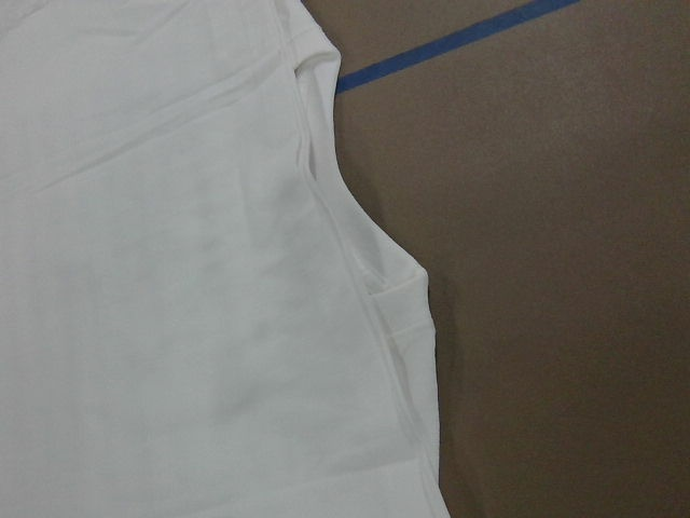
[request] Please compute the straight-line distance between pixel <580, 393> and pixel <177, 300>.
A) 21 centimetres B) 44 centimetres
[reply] A
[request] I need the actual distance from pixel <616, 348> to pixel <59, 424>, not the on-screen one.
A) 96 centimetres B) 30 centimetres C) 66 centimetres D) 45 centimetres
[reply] B
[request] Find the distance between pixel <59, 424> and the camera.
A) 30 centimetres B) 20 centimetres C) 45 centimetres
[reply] A
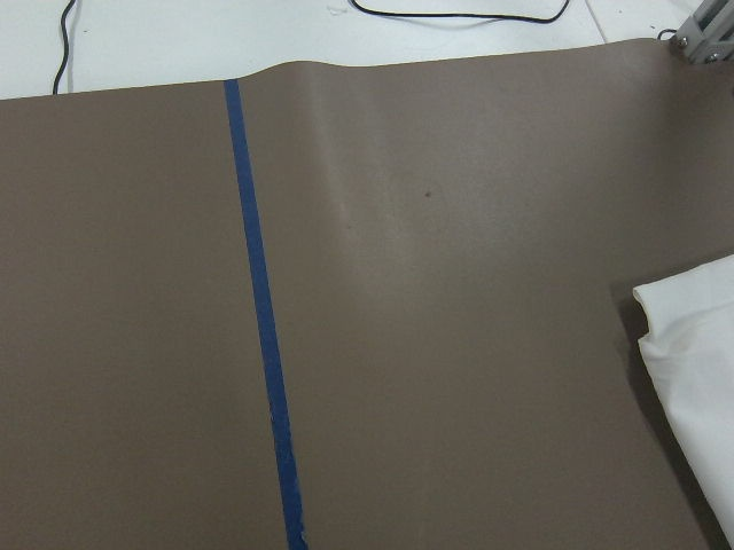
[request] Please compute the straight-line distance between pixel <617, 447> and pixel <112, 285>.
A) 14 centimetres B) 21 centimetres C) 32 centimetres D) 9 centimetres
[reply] C
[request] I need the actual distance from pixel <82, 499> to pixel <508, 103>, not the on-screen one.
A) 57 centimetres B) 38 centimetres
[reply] B
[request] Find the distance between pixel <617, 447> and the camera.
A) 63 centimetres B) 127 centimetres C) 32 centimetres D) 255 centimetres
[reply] C
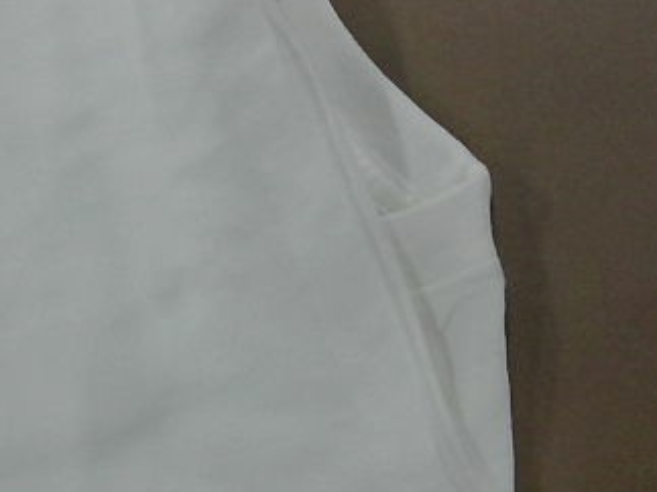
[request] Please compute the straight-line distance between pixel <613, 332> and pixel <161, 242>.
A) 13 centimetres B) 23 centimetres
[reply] A
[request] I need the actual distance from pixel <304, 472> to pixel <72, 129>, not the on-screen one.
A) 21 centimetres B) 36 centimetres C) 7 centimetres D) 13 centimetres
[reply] D
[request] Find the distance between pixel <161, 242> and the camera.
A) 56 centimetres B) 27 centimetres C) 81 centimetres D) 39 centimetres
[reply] B
